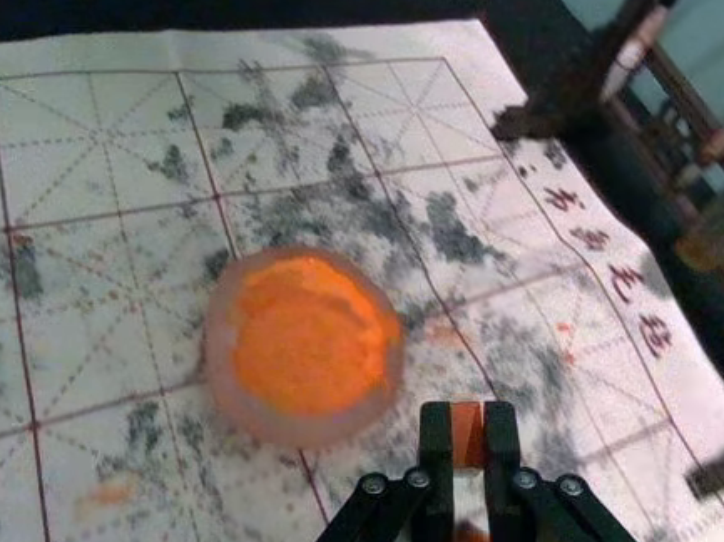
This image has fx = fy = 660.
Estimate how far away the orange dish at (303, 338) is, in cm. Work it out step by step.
Actual size ≈ 9.7 cm
Opposite edges: (304, 250), (304, 445)
Size in the image = 445 - 250 = 195 px
Depth = focal length × actual size / size in the image = 660 × 9.7 / 195 = 32.8 cm
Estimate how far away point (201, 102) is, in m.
0.397
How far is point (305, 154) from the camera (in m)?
0.400
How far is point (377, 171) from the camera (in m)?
0.408
